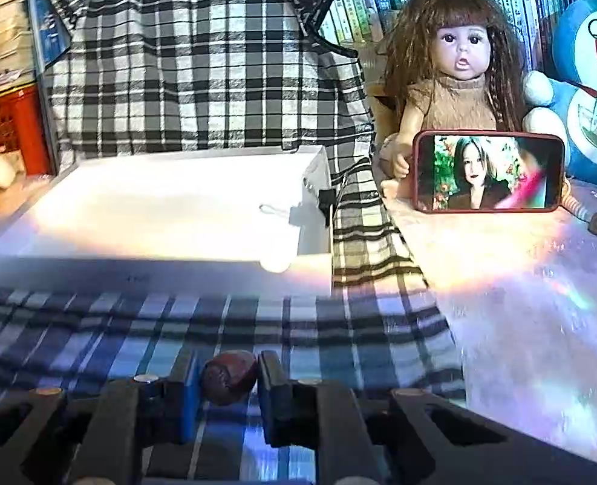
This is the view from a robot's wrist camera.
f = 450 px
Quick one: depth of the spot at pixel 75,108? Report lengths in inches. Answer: 19.5 inches from the camera.
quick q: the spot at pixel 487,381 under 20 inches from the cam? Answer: Yep
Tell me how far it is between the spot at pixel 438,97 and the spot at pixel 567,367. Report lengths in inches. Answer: Best guess: 12.5 inches.
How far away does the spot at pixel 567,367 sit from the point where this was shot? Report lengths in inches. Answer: Around 9.5 inches.
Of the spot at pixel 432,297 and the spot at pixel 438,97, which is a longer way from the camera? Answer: The spot at pixel 438,97 is deeper.
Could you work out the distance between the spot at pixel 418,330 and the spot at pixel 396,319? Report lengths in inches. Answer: 0.7 inches or so.
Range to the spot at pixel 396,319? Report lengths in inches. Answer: It's 11.3 inches away.
